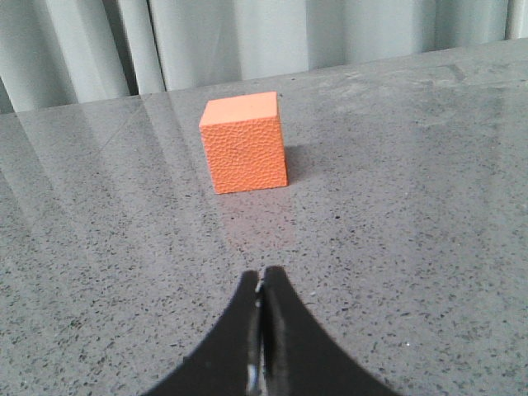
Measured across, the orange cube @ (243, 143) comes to 0.060 meters.
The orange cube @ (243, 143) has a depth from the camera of 0.305 meters.
